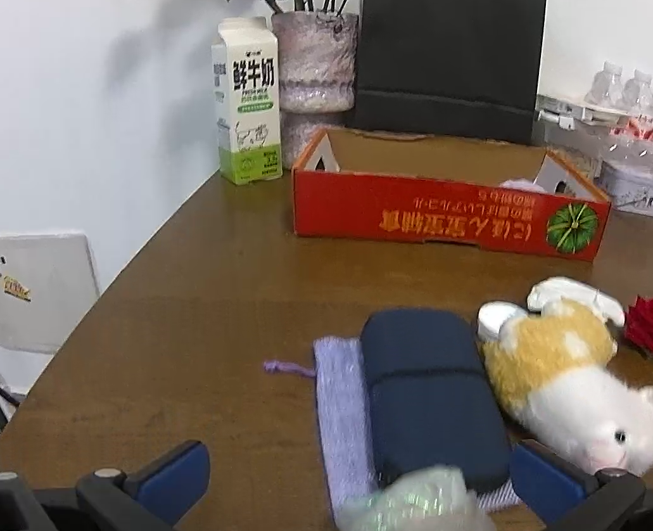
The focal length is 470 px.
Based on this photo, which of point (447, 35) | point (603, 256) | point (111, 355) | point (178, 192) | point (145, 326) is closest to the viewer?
point (111, 355)

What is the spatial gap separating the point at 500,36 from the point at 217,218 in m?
0.44

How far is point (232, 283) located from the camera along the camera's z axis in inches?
15.58

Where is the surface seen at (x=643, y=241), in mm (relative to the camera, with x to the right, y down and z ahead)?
(407, -44, 513)

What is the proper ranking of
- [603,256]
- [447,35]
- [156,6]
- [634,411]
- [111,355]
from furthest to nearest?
[156,6] > [447,35] > [603,256] > [111,355] > [634,411]

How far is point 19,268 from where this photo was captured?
934 mm

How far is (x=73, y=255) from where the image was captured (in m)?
0.90

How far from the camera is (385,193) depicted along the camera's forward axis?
1.449 feet

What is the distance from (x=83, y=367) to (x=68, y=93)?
68.7 cm

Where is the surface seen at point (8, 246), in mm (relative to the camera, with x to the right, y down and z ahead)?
(-731, -69, 910)

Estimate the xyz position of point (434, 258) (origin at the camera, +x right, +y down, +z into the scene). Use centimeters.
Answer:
(10.1, -0.7, 43.8)

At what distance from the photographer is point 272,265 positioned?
1.391 feet

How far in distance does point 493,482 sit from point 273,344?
0.18 metres

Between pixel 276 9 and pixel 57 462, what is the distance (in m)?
0.59

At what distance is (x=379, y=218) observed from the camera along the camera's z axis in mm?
455

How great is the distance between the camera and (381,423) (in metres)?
0.22

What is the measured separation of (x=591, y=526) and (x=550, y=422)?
16.6 cm

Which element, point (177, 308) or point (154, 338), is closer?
point (154, 338)

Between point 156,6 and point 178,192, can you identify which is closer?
point 156,6

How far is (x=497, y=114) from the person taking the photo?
0.60 metres

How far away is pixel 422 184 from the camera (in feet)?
1.42

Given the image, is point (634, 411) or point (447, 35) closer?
point (634, 411)

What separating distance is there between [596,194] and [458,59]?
26.8 centimetres
